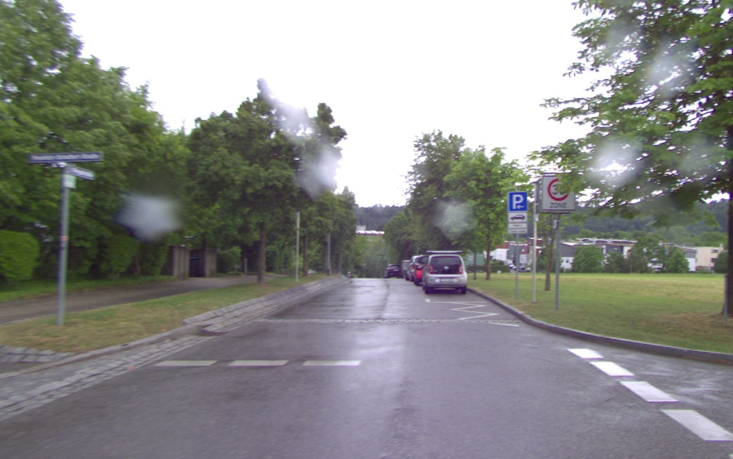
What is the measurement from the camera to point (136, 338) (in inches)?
317

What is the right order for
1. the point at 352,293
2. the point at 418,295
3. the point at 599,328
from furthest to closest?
the point at 352,293 > the point at 418,295 > the point at 599,328

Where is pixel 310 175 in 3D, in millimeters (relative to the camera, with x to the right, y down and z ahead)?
(-1767, -1665, 16279)

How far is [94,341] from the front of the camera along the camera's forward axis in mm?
7519

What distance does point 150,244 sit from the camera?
22.5 metres

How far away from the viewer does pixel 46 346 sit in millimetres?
7142

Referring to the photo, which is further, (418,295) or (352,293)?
(352,293)

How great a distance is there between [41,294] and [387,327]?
34.5 feet

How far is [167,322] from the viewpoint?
9148 millimetres

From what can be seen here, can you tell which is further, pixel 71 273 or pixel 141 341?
pixel 71 273

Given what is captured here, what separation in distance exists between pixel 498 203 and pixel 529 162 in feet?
22.3

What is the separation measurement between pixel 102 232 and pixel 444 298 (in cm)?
1126

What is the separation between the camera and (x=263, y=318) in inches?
431

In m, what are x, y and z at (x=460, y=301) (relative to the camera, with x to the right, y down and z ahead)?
(2.82, 2.08, 14.68)

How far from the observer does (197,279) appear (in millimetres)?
23640

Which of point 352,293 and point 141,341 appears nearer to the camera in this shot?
point 141,341

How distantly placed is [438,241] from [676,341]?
34.2 metres

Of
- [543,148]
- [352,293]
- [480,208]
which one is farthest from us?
[480,208]

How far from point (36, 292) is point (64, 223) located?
281 cm

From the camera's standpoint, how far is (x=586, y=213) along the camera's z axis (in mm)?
11142

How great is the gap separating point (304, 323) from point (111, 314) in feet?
11.3

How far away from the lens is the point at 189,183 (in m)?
15.3

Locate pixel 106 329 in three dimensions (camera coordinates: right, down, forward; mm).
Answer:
(-4076, 1518, 8114)
